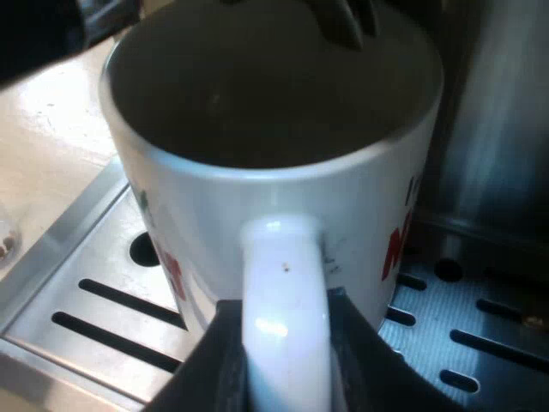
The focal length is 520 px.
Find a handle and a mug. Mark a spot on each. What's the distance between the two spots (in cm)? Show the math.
Handle: at (285, 317), depth ≈ 9.6 cm
Mug: at (263, 218), depth ≈ 11.4 cm
Difference across the image ≈ 1.9 cm
Depth difference = 11.4 - 9.6 = 1.8 cm
Straight-line distance = sqrt(difference across the image^2 + depth difference^2) = sqrt(1.9^2 + 1.8^2) = 2.6 cm
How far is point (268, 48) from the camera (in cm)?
16.1
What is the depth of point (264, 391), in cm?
9.1
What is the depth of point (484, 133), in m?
0.18
